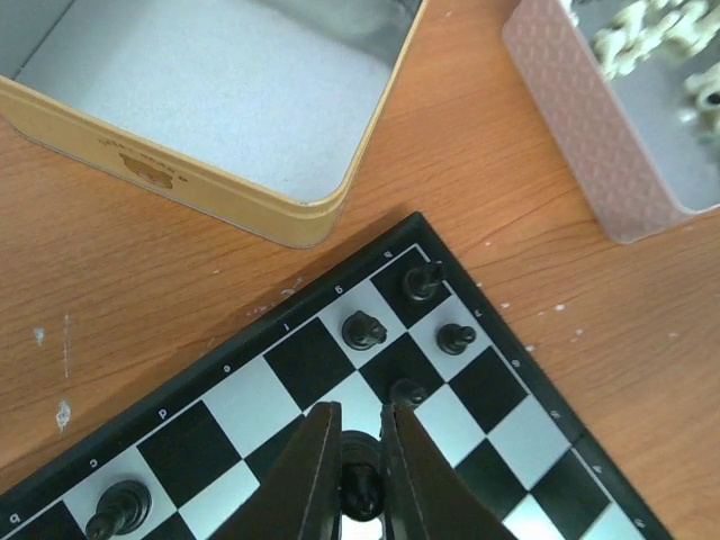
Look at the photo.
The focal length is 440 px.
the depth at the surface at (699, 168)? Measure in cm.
30.1
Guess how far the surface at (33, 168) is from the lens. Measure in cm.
22.1
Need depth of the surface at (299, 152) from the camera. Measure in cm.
24.6
